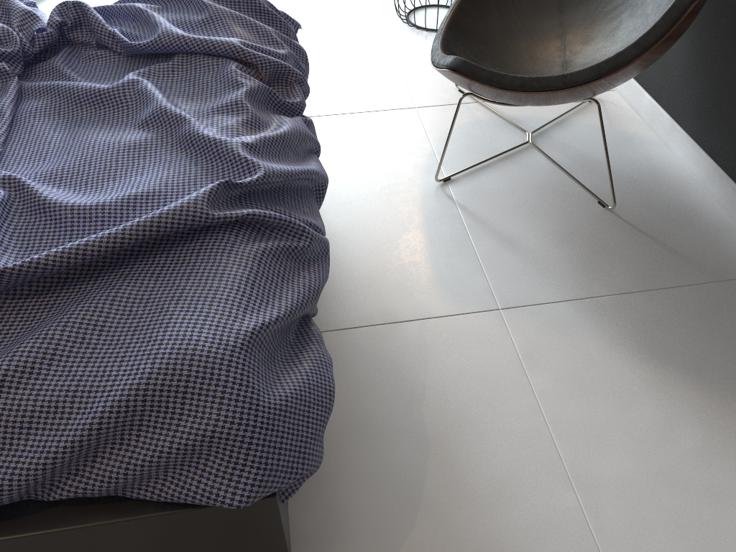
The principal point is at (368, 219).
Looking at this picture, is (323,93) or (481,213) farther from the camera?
(323,93)

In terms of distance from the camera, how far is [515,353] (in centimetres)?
164

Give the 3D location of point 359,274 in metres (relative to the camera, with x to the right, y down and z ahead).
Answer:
(-0.02, 0.16, 1.85)

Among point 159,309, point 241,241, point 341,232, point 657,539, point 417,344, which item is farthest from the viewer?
point 341,232

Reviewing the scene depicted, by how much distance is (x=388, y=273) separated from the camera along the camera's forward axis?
1856 mm

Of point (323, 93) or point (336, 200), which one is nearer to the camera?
point (336, 200)

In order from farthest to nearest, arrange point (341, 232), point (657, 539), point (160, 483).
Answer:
point (341, 232)
point (657, 539)
point (160, 483)

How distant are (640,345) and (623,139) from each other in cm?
99

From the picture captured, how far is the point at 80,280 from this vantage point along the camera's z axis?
1150 millimetres

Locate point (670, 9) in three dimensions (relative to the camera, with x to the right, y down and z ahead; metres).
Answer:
(0.81, -0.56, 1.69)

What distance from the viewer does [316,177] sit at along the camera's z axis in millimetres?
1496

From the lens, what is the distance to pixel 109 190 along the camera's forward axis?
1.32 metres

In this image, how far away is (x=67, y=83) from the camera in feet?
5.13

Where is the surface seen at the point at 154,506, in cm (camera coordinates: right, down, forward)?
(-34, 46, 101)

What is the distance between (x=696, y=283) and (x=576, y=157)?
2.14ft

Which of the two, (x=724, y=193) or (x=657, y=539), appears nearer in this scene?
(x=657, y=539)

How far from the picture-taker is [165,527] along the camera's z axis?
3.37 ft

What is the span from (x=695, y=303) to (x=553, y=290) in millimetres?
388

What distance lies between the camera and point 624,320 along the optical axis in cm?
172

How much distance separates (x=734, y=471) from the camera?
1.40 m

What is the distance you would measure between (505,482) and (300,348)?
57 cm

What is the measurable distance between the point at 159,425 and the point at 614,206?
1.58m

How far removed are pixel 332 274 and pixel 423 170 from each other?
1.93 ft
